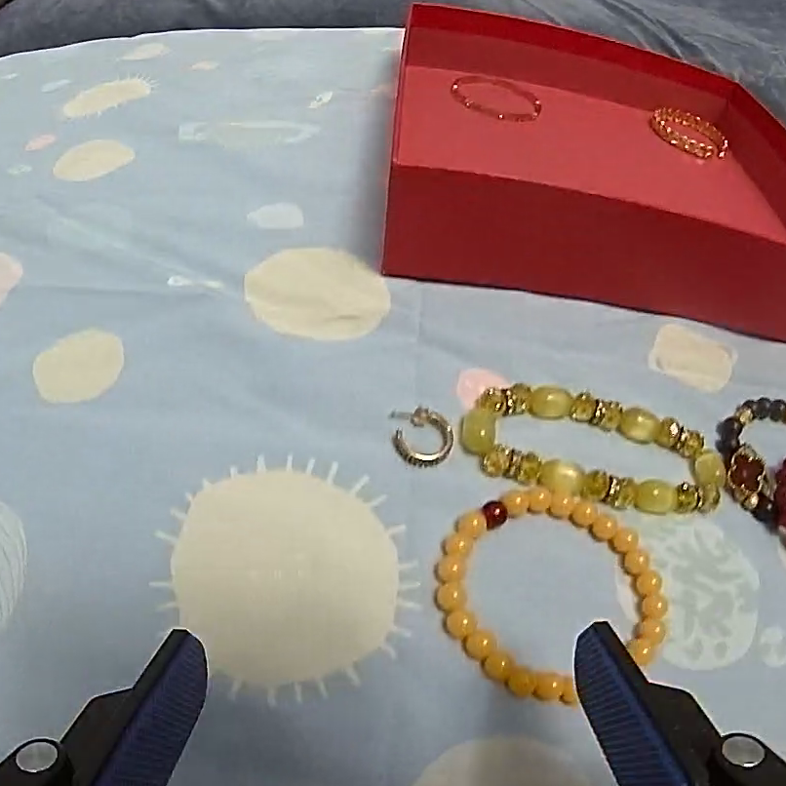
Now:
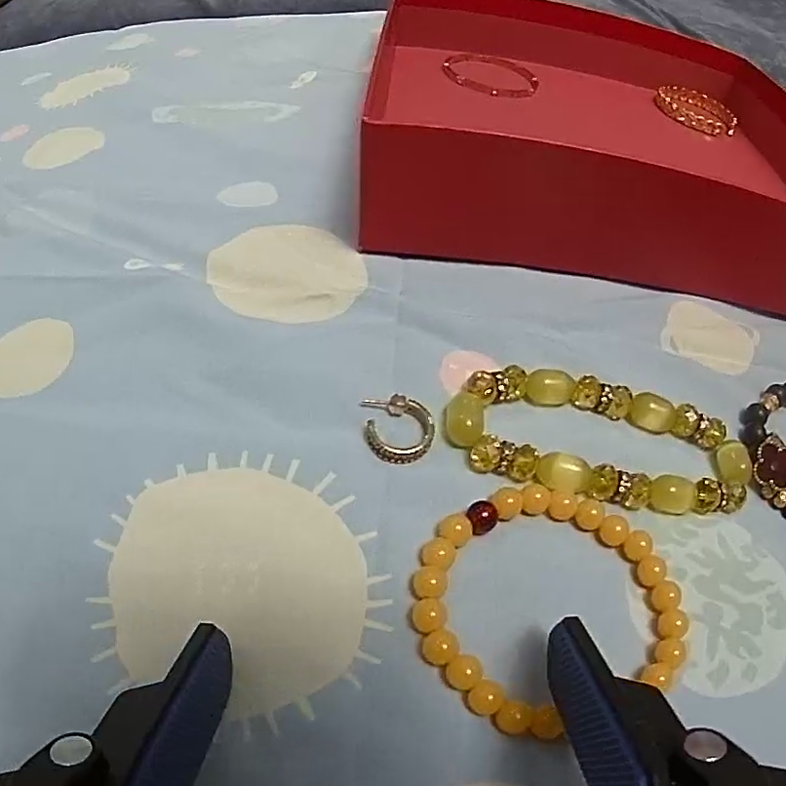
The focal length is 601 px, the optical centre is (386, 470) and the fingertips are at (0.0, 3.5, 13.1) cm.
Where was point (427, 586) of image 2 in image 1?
[449, 572]
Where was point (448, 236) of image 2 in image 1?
[463, 264]
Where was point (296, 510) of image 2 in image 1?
[336, 507]
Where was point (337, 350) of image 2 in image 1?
[367, 367]
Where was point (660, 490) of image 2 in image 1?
[645, 492]
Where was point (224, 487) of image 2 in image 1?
[272, 486]
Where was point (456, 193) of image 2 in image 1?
[473, 227]
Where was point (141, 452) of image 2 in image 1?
[196, 455]
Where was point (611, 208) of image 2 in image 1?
[609, 242]
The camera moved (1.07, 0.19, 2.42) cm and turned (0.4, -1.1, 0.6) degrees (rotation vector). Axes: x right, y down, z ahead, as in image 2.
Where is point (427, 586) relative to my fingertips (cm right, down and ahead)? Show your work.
Match in image 1: (449, 572)
Lens distortion: small
With the camera's turn undone = (449, 572) rotated by (-0.4, 1.1, -0.6) degrees = (462, 576)
Parallax in x = 462 - 427 = 35 px
Pixels from centre = 462 - 386 = 76 px
Depth = (focal length * move right - pixels from centre * move ahead) / parallax = (601 * 1.07 - 76 * 2.42) / 35 = (643.07 - 183.92) / 35 = 459.15 / 35 = 13.1 cm
Right of the camera = (x - centre x) * depth / focal length = (427 - 386) * 13.1 / 601 = 0.9 cm
Down from the camera = (y - centre y) * depth / focal length = (586 - 470) * 13.1 / 601 = 2.5 cm
From the fingertips = (right, down, depth) - fingertips = (0.9, 2.5, 13.1) - (0.0, 3.5, 13.1) = (0.9, -1.0, 0.0) cm
If I closed now, would that point be between the fingertips? yes
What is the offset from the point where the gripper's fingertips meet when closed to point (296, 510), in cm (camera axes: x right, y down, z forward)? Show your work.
Match in image 1: (336, 507)
Lens distortion: small
With the camera's turn undone = (336, 507) rotated by (-0.4, 1.1, -0.6) degrees = (348, 512)
Parallax in x = 348 - 296 = 52 px
Pixels from centre = 348 - 386 = -38 px
Depth = (focal length * move right - pixels from centre * move ahead) / parallax = (601 * 1.07 - (-38) * 2.42) / 52 = (643.07 - (-91.96)) / 52 = 735.03 / 52 = 14.1 cm
Right of the camera = (x - centre x) * depth / focal length = (296 - 386) * 14.1 / 601 = -2.1 cm
Down from the camera = (y - centre y) * depth / focal length = (510 - 470) * 14.1 / 601 = 0.9 cm
From the fingertips = (right, down, depth) - fingertips = (-2.1, 0.9, 14.1) - (0.0, 3.5, 13.1) = (-2.1, -2.6, 1.0) cm
If I closed now, would that point be between the fingertips? no
